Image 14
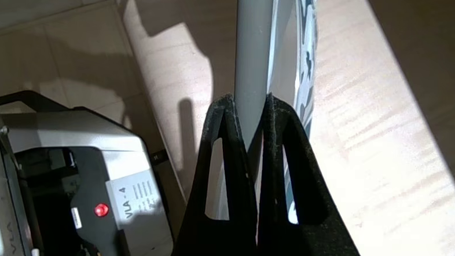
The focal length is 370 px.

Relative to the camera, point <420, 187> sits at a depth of 314 millimetres.
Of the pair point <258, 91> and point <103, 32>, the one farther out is point <103, 32>.
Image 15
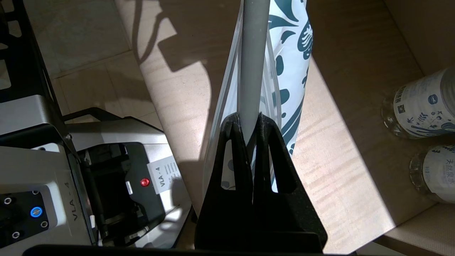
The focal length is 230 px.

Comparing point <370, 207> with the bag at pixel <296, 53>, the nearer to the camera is the bag at pixel <296, 53>.
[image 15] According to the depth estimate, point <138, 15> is 289 millimetres from the camera.
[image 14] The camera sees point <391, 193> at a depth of 309 millimetres.
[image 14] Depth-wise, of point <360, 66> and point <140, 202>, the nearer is point <360, 66>.
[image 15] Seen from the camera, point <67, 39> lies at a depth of 1039 millimetres.
